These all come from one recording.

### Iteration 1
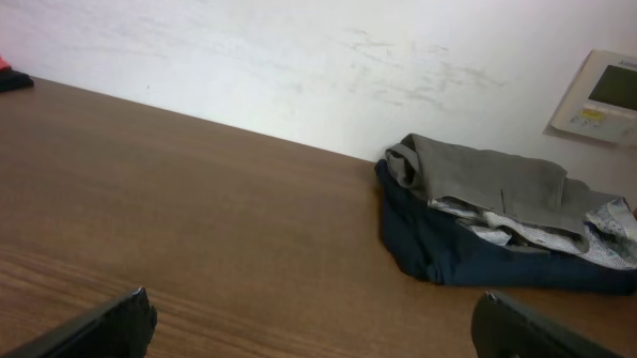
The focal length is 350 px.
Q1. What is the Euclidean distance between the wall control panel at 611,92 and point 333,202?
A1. 45.3 cm


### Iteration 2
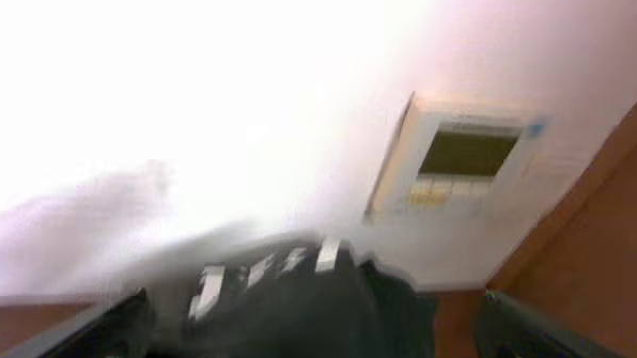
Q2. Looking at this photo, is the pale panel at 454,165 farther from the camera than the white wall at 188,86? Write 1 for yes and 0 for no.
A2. 1

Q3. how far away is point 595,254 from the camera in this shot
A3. 36.2 cm

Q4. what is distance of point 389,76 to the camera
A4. 25.4 cm


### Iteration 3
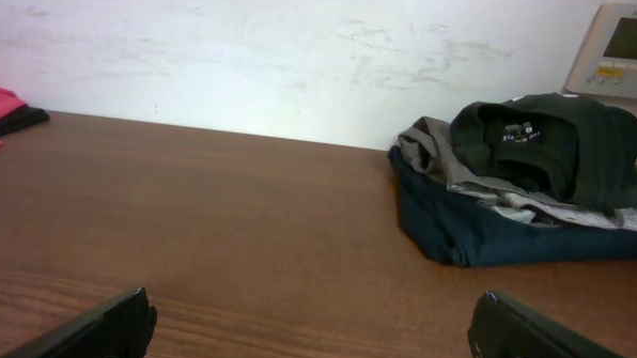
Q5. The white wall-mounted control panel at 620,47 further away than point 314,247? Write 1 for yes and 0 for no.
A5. 1

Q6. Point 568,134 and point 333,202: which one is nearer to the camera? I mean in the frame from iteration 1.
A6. point 333,202

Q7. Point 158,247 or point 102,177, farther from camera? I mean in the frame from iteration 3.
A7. point 102,177

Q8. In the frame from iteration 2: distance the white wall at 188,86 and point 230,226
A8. 14.1 cm

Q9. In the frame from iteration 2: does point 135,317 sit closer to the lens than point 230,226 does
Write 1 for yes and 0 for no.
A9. 1

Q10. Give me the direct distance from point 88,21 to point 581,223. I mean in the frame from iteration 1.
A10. 77.8 cm

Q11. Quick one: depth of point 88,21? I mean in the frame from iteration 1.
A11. 57.0 cm

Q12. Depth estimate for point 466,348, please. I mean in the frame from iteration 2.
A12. 40.0 cm

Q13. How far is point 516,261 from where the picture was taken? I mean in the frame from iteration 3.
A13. 36.9 cm

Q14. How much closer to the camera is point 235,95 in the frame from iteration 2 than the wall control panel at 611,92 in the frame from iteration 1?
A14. 28.3 cm

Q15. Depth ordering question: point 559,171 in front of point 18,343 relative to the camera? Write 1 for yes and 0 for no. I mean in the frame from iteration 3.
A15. 0

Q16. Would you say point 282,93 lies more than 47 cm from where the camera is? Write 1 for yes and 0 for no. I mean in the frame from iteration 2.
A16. 0

